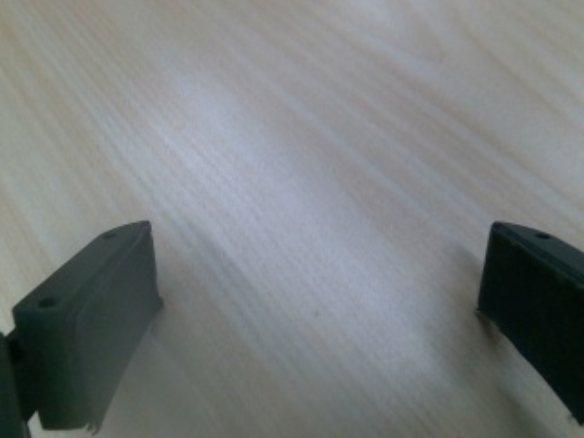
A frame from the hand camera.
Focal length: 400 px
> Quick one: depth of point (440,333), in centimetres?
about 10 cm
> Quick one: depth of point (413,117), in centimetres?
about 12 cm
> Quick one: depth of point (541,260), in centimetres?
about 7 cm
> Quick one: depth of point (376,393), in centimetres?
about 9 cm
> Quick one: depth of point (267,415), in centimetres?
about 9 cm
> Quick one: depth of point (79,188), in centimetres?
about 11 cm
